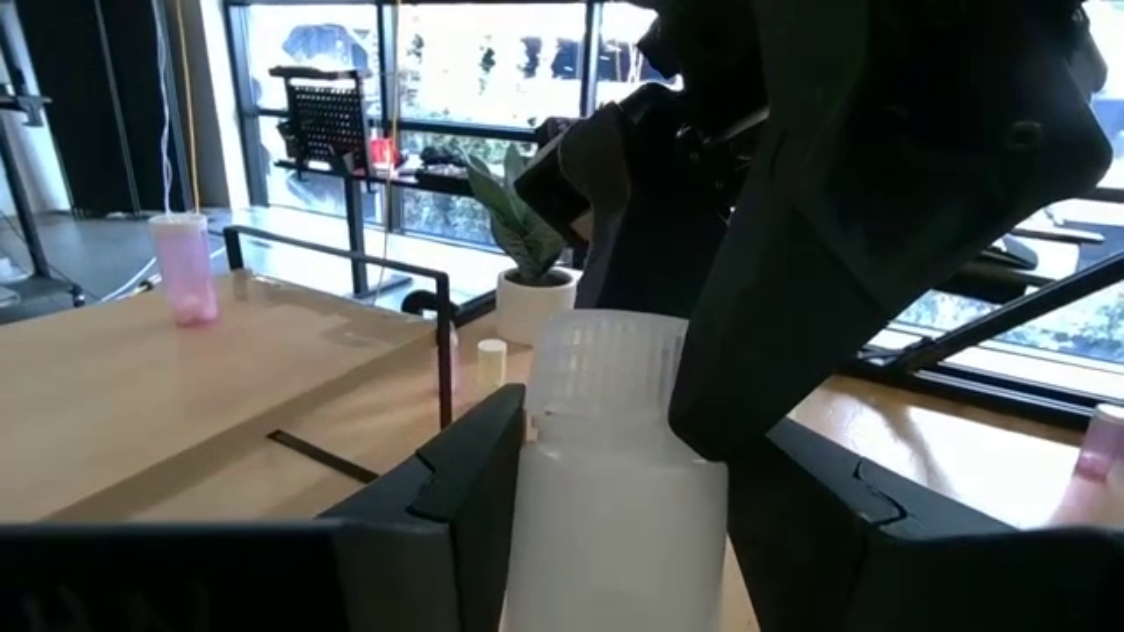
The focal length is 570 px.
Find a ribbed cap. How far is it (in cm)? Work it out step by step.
Position in the image: (606, 351)
Opposite edges: (534, 358), (676, 371)
Span in pixels = sqrt((676 - 534)**2 + (371 - 358)**2) = 143 px
Real span ~ 2.4 cm
Distance = focal length * real span / span in pixels = 570 * 2.4 / 143 = 9.6 cm
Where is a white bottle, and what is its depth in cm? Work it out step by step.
Position in the image: (619, 538)
Opposite edges: (521, 468), (726, 481)
Span in pixels = sqrt((726 - 521)**2 + (481 - 468)**2) = 205 px
Real span ~ 3.2 cm
Distance = focal length * real span / span in pixels = 570 * 3.2 / 205 = 8.9 cm
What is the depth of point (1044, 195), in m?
0.091
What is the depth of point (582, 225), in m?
0.188
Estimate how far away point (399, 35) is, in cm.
367.7
